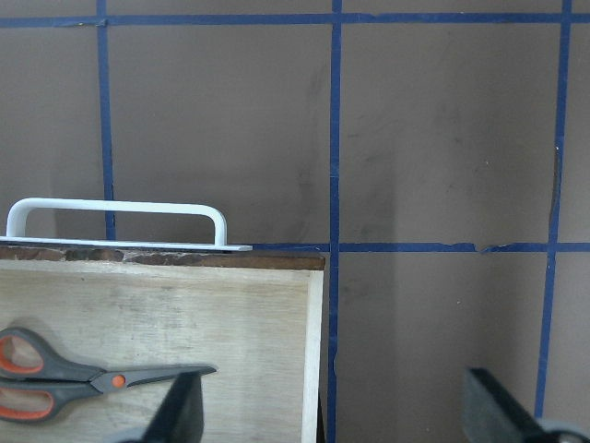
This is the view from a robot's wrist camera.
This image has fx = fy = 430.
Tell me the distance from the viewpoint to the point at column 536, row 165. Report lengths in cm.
45.6 centimeters

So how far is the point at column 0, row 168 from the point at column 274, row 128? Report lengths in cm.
30.1 centimeters

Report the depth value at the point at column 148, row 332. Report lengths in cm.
35.9 centimeters

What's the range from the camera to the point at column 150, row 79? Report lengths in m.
0.447 meters

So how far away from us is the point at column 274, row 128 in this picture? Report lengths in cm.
45.3 centimeters

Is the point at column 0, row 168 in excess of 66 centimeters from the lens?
no

